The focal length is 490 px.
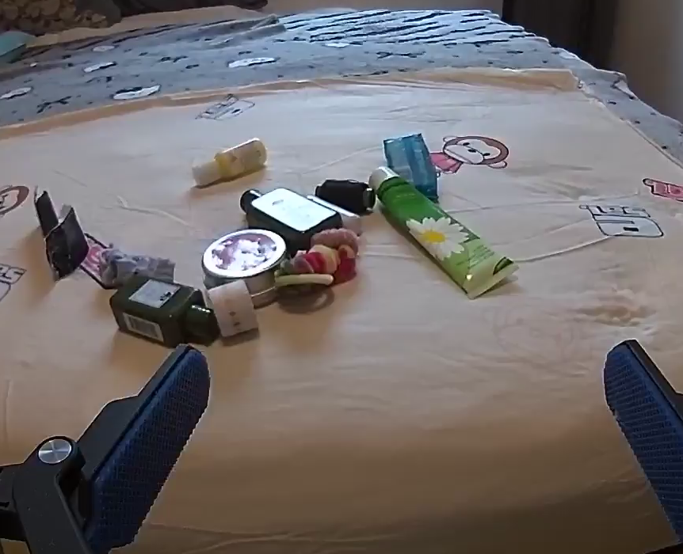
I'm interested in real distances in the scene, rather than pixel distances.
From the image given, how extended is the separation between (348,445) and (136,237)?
285 mm

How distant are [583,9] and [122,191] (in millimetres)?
1750

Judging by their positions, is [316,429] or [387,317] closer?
[316,429]

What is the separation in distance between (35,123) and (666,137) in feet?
3.276

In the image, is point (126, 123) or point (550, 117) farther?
point (126, 123)

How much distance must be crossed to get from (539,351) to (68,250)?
1.256 feet

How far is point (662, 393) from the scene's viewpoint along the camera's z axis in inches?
3.33

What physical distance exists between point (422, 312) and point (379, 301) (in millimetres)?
33

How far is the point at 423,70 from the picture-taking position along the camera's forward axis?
740 mm

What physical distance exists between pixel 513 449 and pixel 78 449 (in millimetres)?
237

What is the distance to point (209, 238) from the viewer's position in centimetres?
42.0

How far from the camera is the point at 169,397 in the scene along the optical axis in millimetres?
103

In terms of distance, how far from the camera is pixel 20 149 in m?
0.639

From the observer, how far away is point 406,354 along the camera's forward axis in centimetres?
30.5

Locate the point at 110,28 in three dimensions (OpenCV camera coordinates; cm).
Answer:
(-83.9, -82.5, 141.0)

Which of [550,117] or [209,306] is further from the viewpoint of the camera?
[550,117]

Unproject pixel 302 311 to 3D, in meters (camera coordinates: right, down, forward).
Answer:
(-0.028, 0.024, 0.342)

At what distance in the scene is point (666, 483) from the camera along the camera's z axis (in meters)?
0.076

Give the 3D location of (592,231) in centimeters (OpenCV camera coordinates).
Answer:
(22.0, -3.6, 39.0)

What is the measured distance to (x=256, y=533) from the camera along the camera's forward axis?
0.851 feet

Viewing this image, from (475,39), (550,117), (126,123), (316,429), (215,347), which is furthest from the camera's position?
(475,39)

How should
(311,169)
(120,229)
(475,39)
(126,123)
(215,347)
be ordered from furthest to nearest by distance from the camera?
(475,39) → (126,123) → (311,169) → (120,229) → (215,347)

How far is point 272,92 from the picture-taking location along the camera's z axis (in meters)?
0.709
